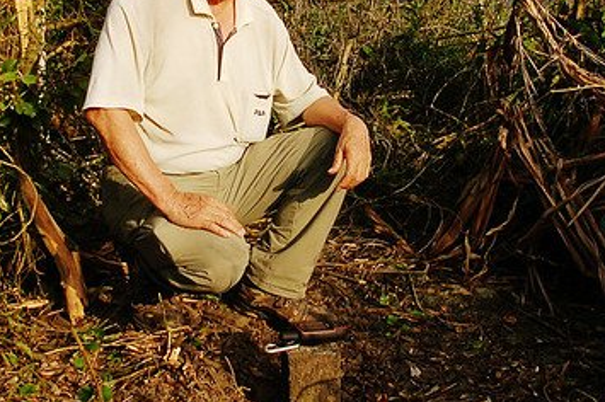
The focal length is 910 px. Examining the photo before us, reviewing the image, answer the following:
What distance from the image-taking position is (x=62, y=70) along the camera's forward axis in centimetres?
372

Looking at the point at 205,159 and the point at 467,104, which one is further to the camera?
the point at 467,104

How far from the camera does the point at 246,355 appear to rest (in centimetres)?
329

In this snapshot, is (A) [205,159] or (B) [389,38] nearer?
(A) [205,159]

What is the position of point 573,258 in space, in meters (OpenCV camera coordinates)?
(1.04, 0.22, 3.54)

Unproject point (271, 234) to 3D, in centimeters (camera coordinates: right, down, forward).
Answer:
(-12, 12, 347)

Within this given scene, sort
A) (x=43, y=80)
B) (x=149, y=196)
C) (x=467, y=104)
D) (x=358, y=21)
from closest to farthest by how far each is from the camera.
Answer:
1. (x=149, y=196)
2. (x=43, y=80)
3. (x=467, y=104)
4. (x=358, y=21)

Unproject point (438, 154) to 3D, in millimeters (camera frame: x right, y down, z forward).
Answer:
(669, -233, 4470)

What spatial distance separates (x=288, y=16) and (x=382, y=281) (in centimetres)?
219

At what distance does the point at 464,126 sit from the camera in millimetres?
4350

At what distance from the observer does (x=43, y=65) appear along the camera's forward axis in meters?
3.75

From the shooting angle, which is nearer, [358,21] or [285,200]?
[285,200]

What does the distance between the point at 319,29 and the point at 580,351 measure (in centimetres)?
298

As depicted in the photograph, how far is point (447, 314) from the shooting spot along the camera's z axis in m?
3.68

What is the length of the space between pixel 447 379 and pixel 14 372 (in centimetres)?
147

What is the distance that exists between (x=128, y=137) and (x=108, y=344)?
2.58 ft

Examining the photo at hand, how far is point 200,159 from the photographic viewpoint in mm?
3403

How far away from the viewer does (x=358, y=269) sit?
4050mm

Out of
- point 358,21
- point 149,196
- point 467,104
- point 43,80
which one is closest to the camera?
point 149,196

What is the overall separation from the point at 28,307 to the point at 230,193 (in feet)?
2.87

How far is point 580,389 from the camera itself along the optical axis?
3.07 metres

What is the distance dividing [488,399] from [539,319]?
0.59 meters

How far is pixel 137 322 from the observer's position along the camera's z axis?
11.4 feet
